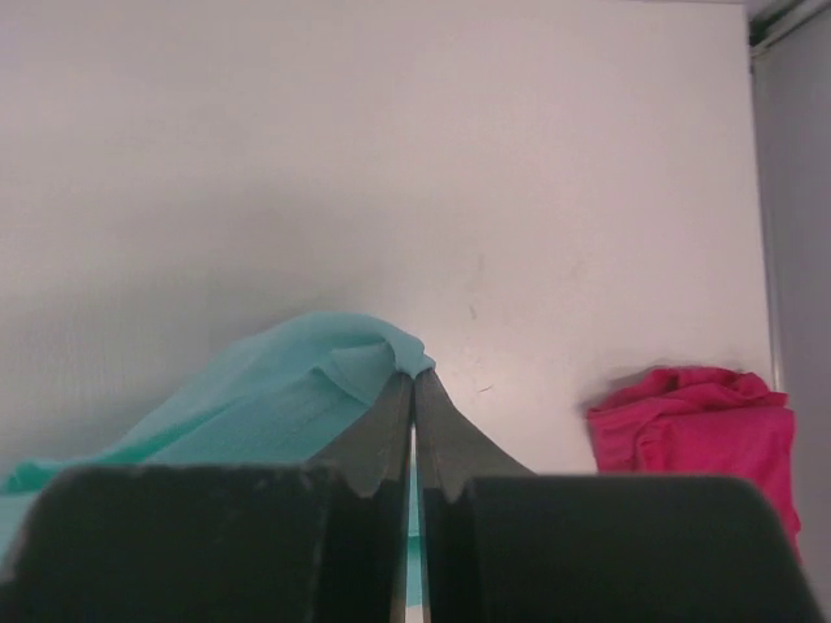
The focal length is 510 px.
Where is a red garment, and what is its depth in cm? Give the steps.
Pixel: (688, 421)
Edge pixels: (611, 396), (790, 468)
Apparent size = √((790 - 611)² + (468 - 396)²) = 193 px
Physical size ≈ 17.3 cm
Depth = focal length × physical size / apparent size = 510 × 17.3 / 193 = 45.7 cm
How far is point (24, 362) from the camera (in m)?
0.390
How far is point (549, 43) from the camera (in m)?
0.468
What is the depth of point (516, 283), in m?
0.453
